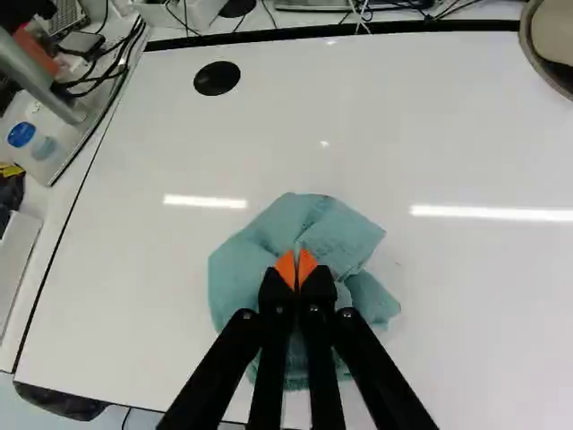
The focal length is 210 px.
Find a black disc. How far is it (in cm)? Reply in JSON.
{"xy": [218, 78], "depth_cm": 37.6}
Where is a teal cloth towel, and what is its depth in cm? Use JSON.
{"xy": [317, 223], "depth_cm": 18.9}
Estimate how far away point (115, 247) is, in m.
0.277
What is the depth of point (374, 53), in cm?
36.2
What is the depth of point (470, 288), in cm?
22.4
